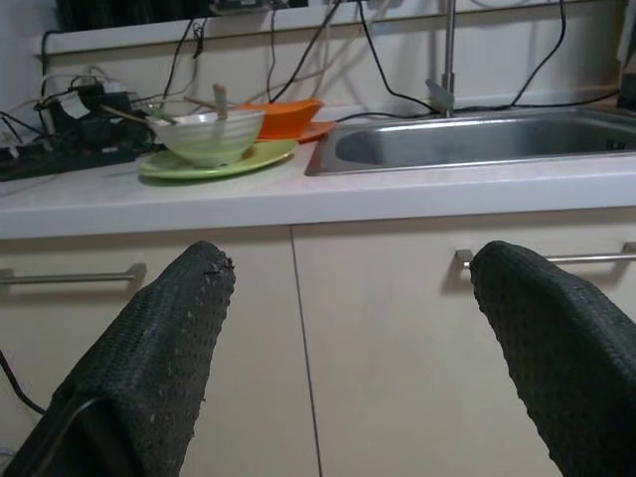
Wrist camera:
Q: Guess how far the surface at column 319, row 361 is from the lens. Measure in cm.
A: approximately 52.9 cm
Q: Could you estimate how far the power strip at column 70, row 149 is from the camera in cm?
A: approximately 69.5 cm
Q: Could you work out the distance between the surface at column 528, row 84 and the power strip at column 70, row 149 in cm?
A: approximately 92.0 cm
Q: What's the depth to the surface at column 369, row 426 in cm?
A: approximately 57.5 cm
